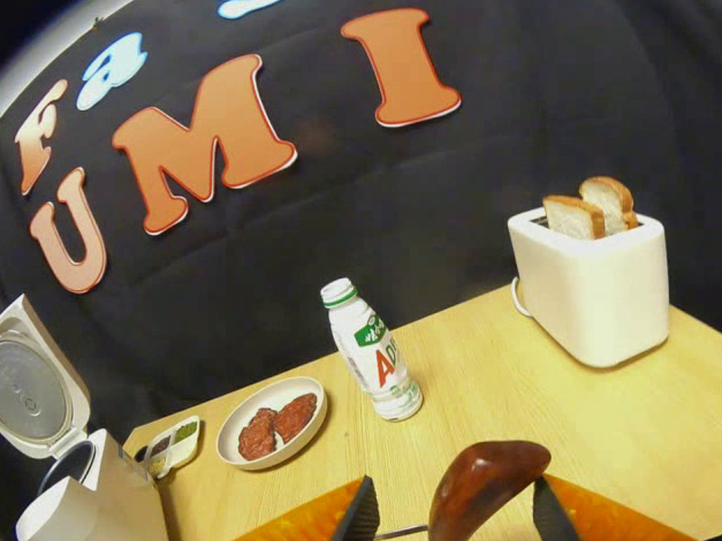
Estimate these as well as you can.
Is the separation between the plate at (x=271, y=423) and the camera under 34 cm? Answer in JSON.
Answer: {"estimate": false}
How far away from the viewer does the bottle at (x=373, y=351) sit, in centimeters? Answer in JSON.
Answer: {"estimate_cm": 37.5}
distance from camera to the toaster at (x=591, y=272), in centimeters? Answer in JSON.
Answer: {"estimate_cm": 27.1}
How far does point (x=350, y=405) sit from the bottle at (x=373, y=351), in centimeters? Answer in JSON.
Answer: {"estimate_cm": 15.5}
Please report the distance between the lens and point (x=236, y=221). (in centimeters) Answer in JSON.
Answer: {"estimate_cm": 67.9}
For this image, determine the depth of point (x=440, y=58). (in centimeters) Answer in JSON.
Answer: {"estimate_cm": 55.9}
